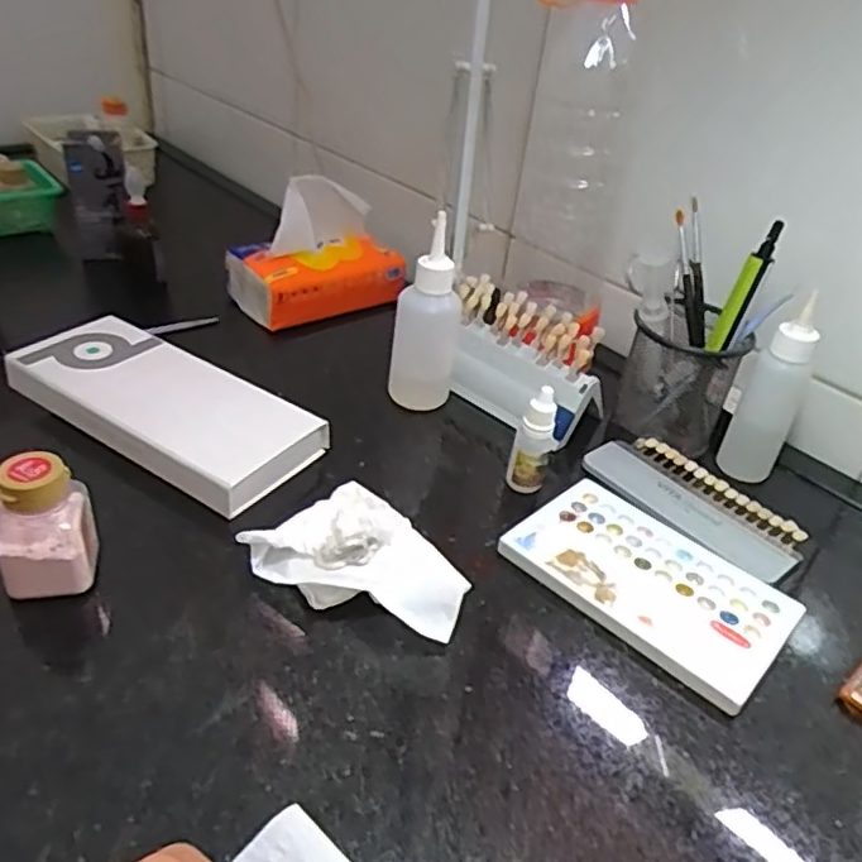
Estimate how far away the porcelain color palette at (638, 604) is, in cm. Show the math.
Opposite edges: (535, 510), (768, 670)
Physical size ≈ 16.7 cm
Size in pixels = √((768 - 535)² + (670 - 510)²) = 283 px
Focal length ≈ 730 px
Depth = focal length · physical size / size in pixels = 730 · 16.7 / 283 = 43.1 cm
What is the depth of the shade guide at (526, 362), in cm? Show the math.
Opposite edges: (462, 277), (562, 447)
Physical size ≈ 15.2 cm
Size in pixels = √((562 - 462)² + (447 - 277)²) = 197 px
Depth = focal length · physical size / size in pixels = 730 · 15.2 / 197 = 56.3 cm
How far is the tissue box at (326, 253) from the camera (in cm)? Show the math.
Opposite edges: (224, 263), (406, 263)
Physical size ≈ 20.2 cm
Size in pixels = 406 - 224 = 182 px
Depth = focal length · physical size / size in pixels = 730 · 20.2 / 182 = 81.0 cm
